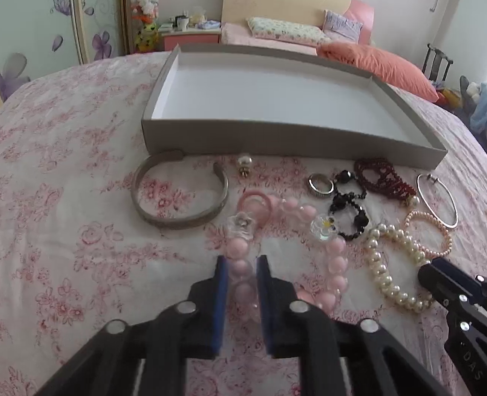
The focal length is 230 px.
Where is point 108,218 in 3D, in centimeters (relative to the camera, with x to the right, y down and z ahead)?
(-8.9, 1.3, 13.4)

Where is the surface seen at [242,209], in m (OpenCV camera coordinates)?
(-0.001, 0.007, 0.150)

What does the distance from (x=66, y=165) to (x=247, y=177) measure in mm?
157

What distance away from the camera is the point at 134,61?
305 millimetres

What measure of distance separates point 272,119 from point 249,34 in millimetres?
1682

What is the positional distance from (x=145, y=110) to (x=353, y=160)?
18.3 centimetres

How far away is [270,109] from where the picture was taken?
0.229m

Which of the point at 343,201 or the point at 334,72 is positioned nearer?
the point at 343,201

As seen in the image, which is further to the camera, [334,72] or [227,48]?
[334,72]

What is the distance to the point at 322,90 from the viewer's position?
0.927 ft

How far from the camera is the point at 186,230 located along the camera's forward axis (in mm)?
138

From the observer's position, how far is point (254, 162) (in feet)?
0.592

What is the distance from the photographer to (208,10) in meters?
1.518

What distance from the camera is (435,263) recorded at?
5.13 inches

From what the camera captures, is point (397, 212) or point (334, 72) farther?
point (334, 72)

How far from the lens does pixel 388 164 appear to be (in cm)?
19.3

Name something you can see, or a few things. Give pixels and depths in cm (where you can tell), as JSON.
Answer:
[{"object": "empty grey tray", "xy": [281, 138], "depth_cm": 17.0}, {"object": "pink bead bracelet", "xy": [337, 259]}, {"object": "silver cuff", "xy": [176, 221], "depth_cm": 13.3}, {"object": "white pearl bracelet", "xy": [379, 263]}]

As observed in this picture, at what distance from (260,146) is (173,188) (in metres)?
0.073
